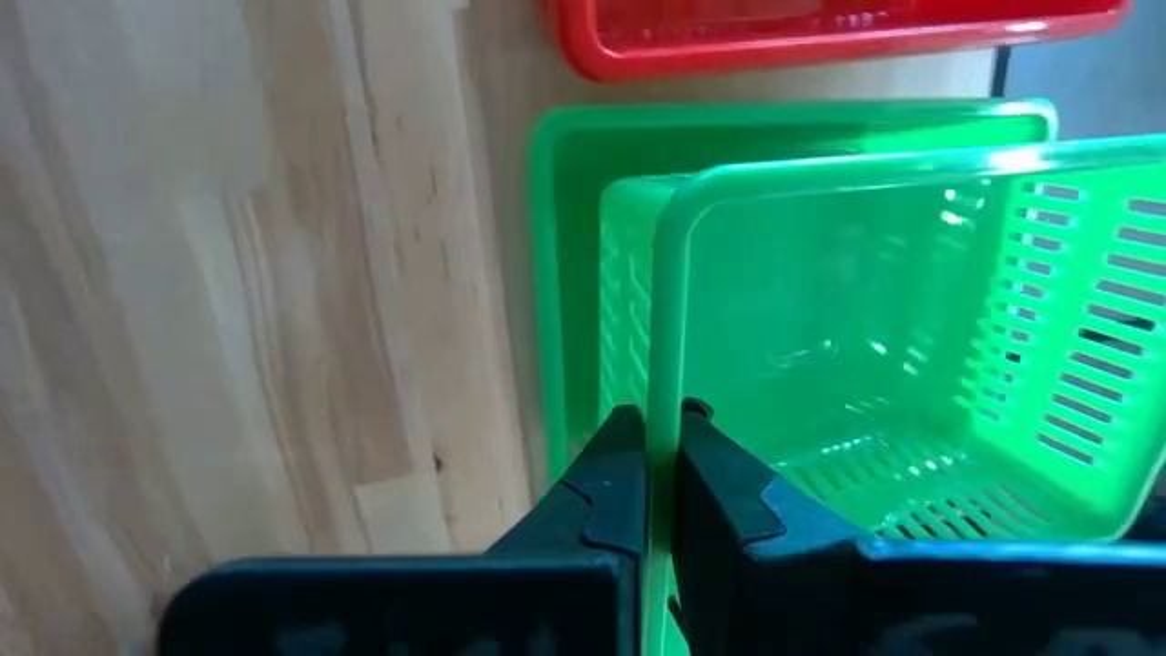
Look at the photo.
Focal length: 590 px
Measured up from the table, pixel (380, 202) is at 0mm.
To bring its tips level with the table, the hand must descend 237mm.
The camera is 325mm above the table.
